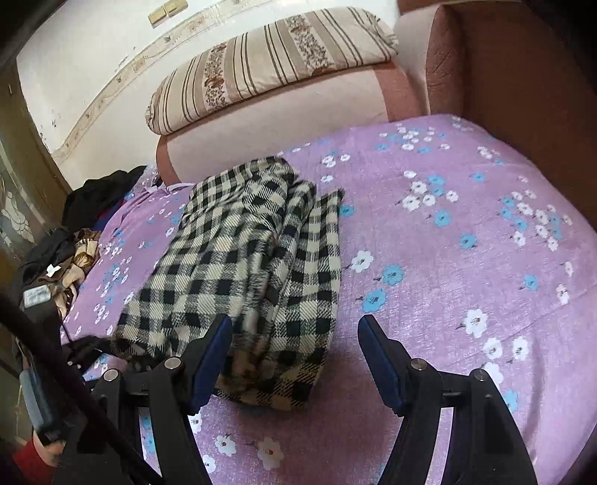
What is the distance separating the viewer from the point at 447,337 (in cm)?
14.0

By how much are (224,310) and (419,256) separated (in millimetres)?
181

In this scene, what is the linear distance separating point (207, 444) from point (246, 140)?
2.028 feet

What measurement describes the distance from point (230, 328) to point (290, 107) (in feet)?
1.808

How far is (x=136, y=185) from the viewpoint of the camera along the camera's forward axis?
2.319ft

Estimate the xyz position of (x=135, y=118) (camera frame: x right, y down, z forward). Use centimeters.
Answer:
(-70.0, -61.0, 68.9)

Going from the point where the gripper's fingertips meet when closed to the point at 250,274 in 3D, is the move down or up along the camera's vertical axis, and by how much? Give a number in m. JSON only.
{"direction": "up", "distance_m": 0.024}

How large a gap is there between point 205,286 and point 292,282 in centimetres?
7.5

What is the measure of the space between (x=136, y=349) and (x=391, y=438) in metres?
0.223

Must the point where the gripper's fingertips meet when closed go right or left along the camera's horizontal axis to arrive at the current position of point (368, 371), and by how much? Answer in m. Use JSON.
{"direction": "right", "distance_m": 0.053}

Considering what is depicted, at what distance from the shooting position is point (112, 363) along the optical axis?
0.741 feet

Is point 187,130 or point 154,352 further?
point 187,130

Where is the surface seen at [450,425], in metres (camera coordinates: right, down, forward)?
(0.104, 0.113, 0.096)

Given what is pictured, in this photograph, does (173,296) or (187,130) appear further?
(187,130)

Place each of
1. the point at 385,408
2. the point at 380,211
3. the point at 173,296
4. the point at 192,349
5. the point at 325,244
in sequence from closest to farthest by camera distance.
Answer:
the point at 192,349 → the point at 385,408 → the point at 173,296 → the point at 325,244 → the point at 380,211

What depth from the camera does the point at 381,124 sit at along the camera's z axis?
0.465 metres

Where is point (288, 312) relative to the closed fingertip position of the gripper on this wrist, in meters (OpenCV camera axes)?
(-0.006, 0.008, 0.050)

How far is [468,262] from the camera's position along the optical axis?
0.568 ft

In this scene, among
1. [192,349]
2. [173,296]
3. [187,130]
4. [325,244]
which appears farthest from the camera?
[187,130]

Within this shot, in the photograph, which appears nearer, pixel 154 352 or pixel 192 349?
pixel 192 349

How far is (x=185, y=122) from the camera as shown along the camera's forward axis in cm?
51.4

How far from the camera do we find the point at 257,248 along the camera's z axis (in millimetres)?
178

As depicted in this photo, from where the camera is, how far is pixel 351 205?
28.9cm

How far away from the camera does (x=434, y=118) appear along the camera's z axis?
41.9 cm

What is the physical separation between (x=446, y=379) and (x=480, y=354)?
0.100 metres

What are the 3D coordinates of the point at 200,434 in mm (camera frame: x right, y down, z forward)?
(-83, 156, 145)

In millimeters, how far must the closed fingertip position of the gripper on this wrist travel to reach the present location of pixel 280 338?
50
